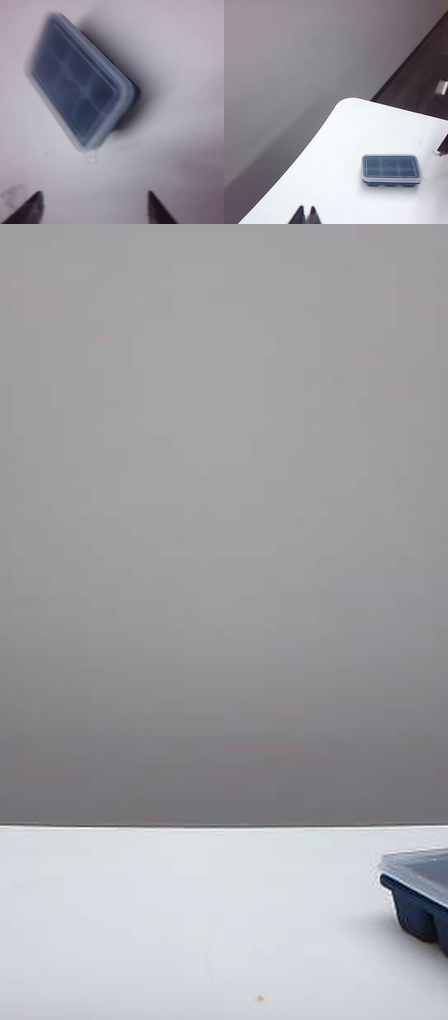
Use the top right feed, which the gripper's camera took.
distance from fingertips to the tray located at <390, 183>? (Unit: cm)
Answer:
~39.0 cm
